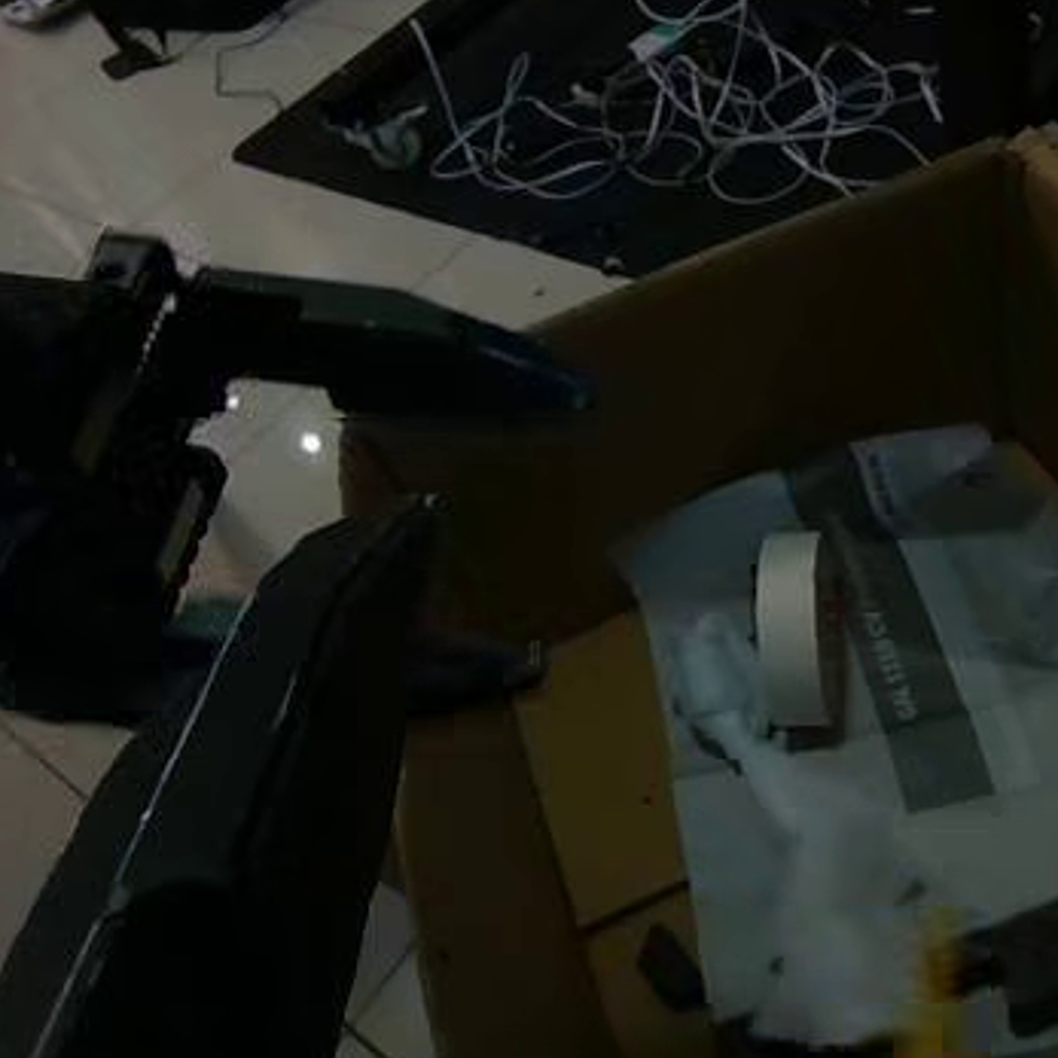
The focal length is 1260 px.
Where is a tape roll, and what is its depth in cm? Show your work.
Position in the image: (797, 611)
Endpoints: (797, 535), (797, 727)
Apparent span = 727 - 535 = 192 px
Physical span ~ 7.4 cm
Distance = focal length * physical span / apparent span = 1260 * 7.4 / 192 = 48.6 cm
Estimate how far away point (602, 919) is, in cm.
48.7
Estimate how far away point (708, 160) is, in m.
1.549
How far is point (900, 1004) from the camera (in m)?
0.406
